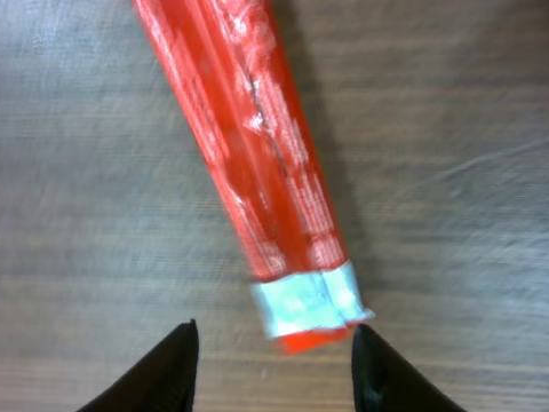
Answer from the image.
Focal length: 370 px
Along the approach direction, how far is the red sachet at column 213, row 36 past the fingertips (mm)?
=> 20
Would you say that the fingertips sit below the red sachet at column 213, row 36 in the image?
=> yes
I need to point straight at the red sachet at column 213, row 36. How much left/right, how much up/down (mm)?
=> left 14 and up 71
